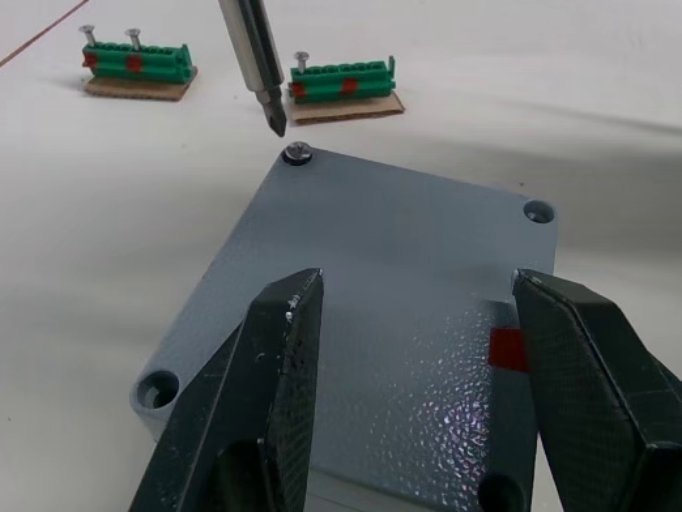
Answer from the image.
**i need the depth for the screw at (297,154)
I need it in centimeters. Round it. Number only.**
13

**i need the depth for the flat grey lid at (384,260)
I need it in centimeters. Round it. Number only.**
11

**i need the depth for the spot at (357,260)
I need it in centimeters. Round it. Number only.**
11

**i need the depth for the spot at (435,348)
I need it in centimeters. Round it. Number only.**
10

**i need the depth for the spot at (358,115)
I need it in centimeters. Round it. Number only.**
23

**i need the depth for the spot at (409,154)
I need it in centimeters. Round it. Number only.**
22

